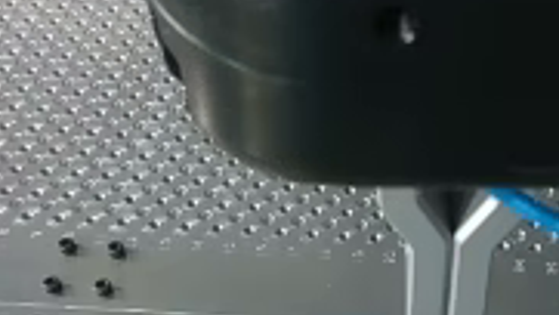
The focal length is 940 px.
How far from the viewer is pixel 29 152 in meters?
0.66

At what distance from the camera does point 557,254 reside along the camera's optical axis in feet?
1.85

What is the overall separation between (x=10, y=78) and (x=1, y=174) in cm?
10.0

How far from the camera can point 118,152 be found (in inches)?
25.65

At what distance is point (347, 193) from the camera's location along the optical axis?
62.1 cm

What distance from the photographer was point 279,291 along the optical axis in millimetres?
556

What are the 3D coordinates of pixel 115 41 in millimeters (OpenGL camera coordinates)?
(-122, 86, -740)

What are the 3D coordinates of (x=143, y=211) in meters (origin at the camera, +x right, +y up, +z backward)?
(-0.086, -0.035, -0.611)

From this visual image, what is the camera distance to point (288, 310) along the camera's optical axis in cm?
54.6

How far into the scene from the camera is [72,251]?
0.59m

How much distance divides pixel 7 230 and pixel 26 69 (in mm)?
160

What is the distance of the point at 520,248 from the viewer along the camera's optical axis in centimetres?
57.0

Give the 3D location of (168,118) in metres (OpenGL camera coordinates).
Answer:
(-0.077, 0.026, -0.674)

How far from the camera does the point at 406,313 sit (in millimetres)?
539
